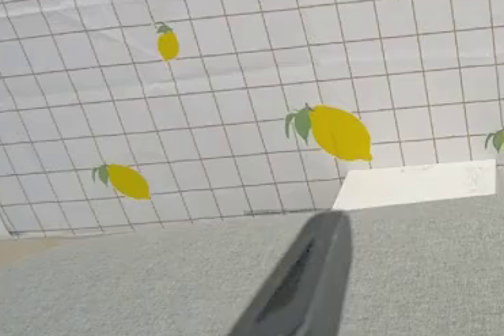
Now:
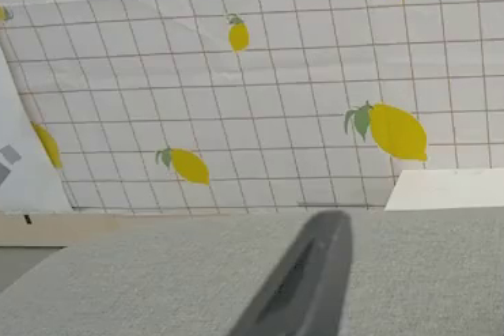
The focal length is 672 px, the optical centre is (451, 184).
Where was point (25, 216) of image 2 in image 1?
out of view
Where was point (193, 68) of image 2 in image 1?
[124, 81]
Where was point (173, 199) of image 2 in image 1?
[114, 216]
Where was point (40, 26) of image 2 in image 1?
out of view
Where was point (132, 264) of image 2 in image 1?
[47, 288]
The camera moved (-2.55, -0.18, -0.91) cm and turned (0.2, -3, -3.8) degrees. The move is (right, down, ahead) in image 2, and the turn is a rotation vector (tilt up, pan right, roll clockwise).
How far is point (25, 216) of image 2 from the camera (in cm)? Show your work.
In image 1: out of view, so can't triangulate
Estimated depth ≈ 116.9 cm
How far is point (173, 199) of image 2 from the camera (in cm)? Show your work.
In image 1: (114, 216)
Lens distortion: small
Without the rotation = (114, 216) rotated by (-0.2, 3, 3.8) degrees = (155, 197)
Disparity in x = 155 - 173 = -18 px
Pixels from centre = 155 - 451 = -296 px
Depth = (focal length × move right - pixels from centre × move ahead) / disparity = (672 × (-2.55) - (-296) × (-0.91)) / (-18) = (-1713.6 - 269.36) / (-18) = -1982.96 / (-18) = 110.2 cm
